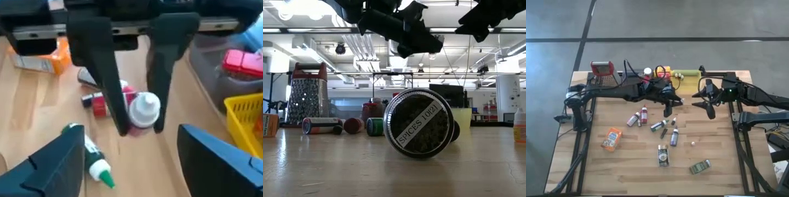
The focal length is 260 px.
**if the hand moves 2cm straight ahead, does it still fall short of the cap near column 145, row 110
Yes or no?**
Yes

